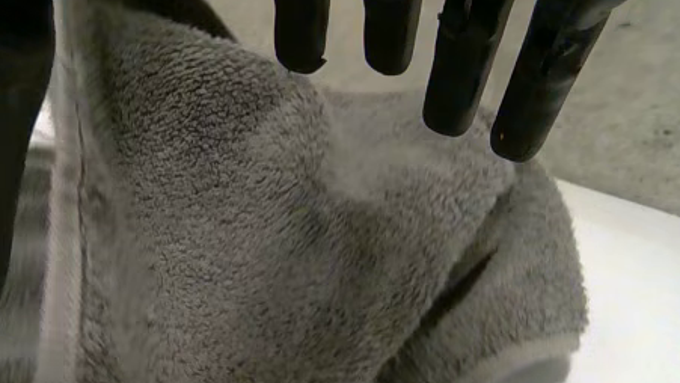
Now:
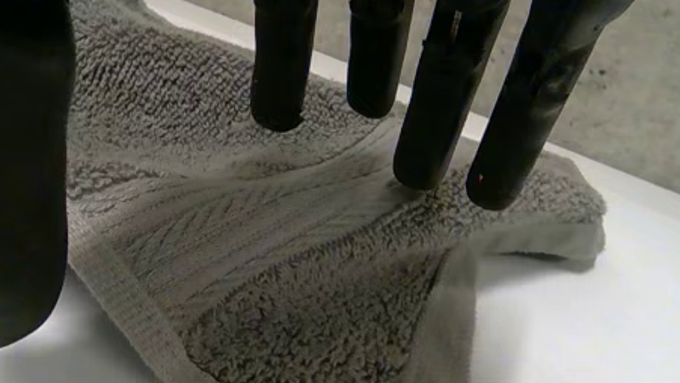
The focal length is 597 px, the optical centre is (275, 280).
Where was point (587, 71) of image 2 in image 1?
[652, 132]
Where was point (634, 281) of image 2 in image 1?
out of view
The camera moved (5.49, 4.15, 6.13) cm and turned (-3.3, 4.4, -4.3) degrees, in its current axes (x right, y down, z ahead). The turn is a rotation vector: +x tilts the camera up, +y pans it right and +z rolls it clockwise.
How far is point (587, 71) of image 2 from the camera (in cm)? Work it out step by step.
Same point in image 1: (652, 132)
Lens distortion: small
With the camera's turn undone = (652, 132) rotated by (3.3, -4.4, 4.3) degrees = (606, 129)
Parallax in y = 129 - 71 = 58 px
Pixels from centre = 129 - 280 = -151 px
Depth = (focal length * move down - pixels from centre * move ahead) / parallax = (597 * 4.15 - (-151) * 6.13) / 58 = (2477.55 - (-925.63)) / 58 = 3403.18 / 58 = 58.7 cm
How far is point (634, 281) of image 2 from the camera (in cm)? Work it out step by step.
Same point in image 1: out of view, so can't triangulate
Estimated depth: about 27.1 cm
